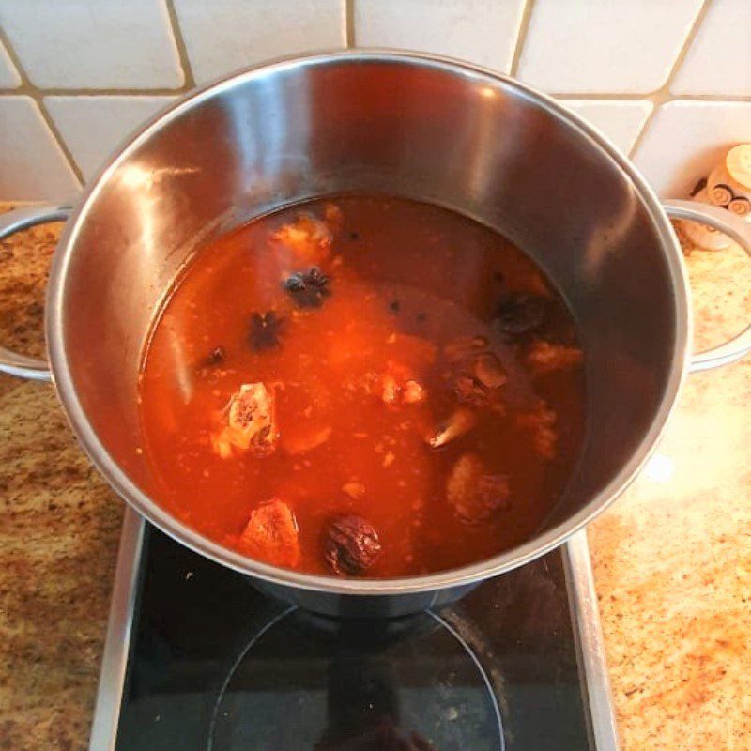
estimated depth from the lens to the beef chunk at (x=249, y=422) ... 656 millimeters
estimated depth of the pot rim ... 522 millimeters
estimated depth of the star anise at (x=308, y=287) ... 712 millimeters
